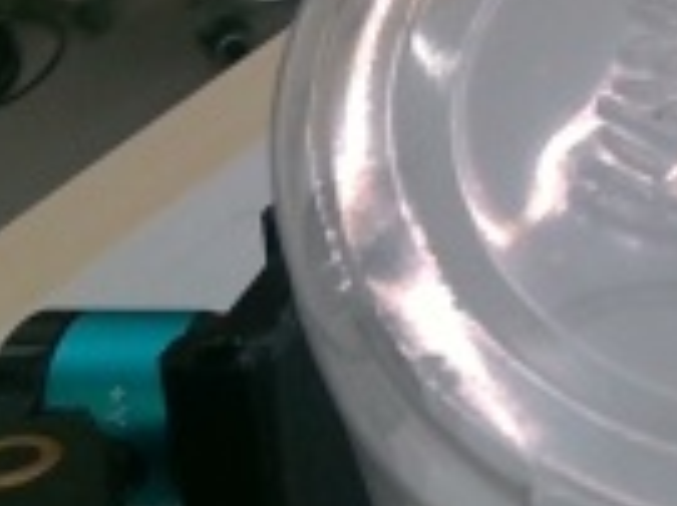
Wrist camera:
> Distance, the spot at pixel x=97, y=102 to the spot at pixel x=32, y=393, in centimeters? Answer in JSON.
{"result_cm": 151.4}
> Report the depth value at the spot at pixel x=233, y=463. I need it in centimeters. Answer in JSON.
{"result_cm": 8.4}
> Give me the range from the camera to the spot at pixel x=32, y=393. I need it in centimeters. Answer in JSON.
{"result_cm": 9.1}
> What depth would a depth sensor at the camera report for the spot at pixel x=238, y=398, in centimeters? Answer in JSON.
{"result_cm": 8.2}
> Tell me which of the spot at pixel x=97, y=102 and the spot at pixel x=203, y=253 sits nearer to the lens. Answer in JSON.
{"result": "spot at pixel x=203, y=253"}
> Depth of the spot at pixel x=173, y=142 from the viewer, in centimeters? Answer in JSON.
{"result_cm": 54.3}
